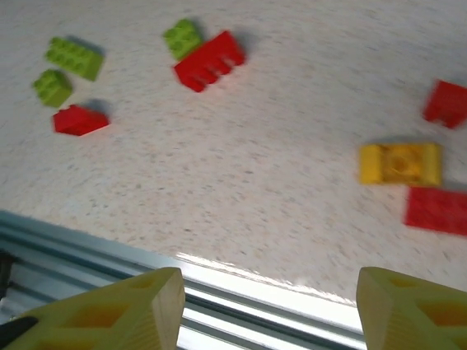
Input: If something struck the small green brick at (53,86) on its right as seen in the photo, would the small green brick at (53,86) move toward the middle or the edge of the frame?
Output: The edge.
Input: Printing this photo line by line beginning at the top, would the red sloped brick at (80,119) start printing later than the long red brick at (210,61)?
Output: Yes.
